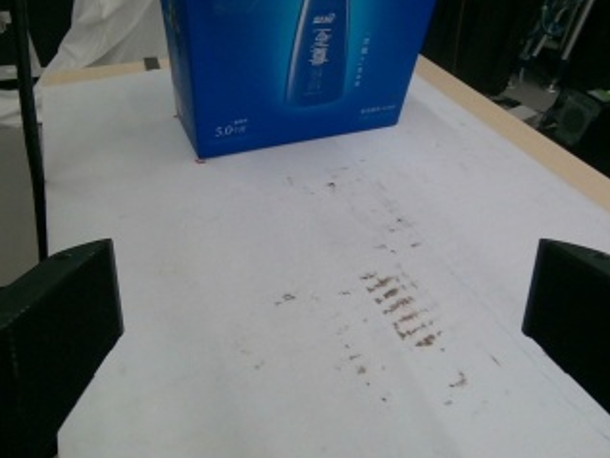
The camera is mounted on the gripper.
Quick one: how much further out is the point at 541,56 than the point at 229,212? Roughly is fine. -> 68 in
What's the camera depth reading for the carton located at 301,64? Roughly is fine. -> 16 in
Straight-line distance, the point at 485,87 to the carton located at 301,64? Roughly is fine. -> 76 in
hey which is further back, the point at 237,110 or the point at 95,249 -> the point at 237,110
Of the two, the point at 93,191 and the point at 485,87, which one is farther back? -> the point at 485,87
